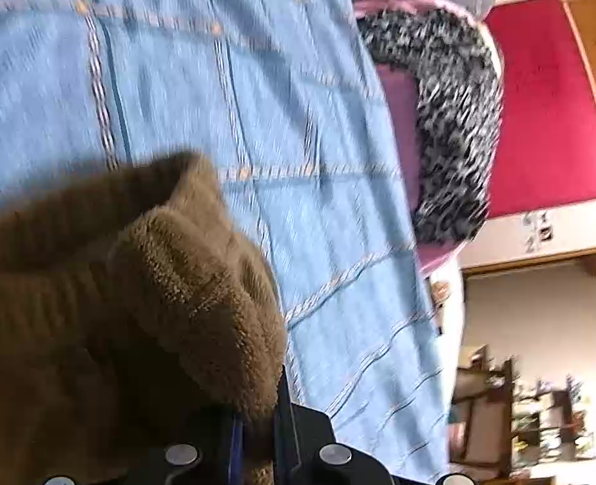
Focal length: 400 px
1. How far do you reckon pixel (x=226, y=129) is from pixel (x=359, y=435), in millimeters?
408 mm.
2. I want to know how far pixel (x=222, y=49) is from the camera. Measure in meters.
0.304 m.
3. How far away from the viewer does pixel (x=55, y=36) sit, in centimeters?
16.8 cm.
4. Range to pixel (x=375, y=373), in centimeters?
53.8 cm.
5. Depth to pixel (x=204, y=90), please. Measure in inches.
11.1 in.
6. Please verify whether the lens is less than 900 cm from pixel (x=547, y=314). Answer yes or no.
Yes.
